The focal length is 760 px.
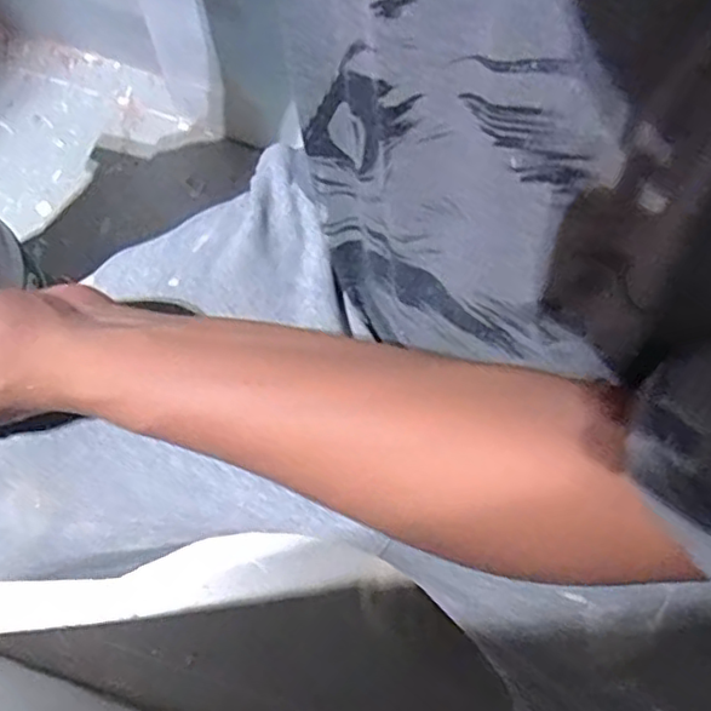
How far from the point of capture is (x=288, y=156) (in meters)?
0.475

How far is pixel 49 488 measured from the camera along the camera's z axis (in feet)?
1.181

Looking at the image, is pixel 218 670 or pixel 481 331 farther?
pixel 218 670

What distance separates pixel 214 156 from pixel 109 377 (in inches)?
25.34

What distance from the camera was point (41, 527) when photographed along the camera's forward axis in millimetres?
360

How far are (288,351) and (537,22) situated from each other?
0.148 meters

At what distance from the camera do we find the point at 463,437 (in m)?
0.270

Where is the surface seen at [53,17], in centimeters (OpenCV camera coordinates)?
(-33.4, -37.3, 82.9)

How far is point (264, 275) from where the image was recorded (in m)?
0.423

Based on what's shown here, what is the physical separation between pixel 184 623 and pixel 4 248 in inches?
16.73

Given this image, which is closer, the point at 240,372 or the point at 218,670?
the point at 240,372

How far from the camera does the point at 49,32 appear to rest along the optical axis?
872mm

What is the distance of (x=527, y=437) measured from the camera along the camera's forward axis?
10.43 inches

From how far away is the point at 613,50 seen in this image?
21.3 cm

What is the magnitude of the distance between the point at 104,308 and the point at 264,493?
122mm

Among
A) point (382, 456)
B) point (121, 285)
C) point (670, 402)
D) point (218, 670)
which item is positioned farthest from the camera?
point (218, 670)

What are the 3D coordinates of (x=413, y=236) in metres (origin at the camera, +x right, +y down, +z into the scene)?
(0.025, -0.051, 0.332)

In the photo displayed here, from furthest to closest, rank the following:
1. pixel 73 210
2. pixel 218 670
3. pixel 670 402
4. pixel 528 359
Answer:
pixel 73 210
pixel 218 670
pixel 528 359
pixel 670 402

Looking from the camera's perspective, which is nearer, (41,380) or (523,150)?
(523,150)

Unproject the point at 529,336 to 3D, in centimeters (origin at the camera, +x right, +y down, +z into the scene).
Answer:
(7.3, -0.8, 32.6)

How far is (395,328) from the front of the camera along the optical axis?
0.395 meters

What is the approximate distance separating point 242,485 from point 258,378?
0.326 feet

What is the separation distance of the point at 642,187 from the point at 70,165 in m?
0.786
